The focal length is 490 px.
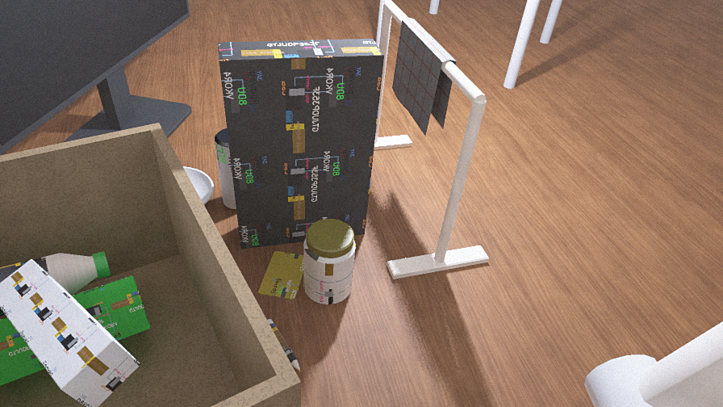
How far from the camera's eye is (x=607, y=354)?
2.168ft

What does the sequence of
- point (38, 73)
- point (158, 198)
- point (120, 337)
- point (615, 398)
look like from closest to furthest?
1. point (615, 398)
2. point (120, 337)
3. point (158, 198)
4. point (38, 73)

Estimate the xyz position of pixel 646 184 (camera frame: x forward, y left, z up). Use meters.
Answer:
(0.975, -0.568, 0.038)

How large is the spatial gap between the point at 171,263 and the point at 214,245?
303mm

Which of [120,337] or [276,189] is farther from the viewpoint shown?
[276,189]

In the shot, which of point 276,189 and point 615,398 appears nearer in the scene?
point 615,398

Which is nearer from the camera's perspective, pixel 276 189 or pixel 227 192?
pixel 276 189

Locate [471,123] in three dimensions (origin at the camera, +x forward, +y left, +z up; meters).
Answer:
(0.595, -0.134, 0.097)

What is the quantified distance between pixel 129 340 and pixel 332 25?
1157mm

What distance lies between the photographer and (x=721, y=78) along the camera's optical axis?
1.414 metres

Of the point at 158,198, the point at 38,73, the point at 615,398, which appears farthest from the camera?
the point at 38,73

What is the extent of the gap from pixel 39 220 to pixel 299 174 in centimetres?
32.4

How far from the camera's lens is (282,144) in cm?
65.3

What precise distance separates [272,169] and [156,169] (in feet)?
0.485

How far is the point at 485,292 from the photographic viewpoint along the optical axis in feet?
2.387

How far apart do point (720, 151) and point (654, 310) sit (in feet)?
1.943

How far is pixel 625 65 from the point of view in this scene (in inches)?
56.64

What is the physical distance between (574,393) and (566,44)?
123.7cm

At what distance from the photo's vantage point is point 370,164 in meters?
0.712

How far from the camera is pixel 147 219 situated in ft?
2.196

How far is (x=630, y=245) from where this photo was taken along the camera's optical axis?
832 millimetres

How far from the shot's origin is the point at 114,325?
21.51 inches

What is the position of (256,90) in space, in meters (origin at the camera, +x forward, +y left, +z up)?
(0.595, 0.128, 0.137)
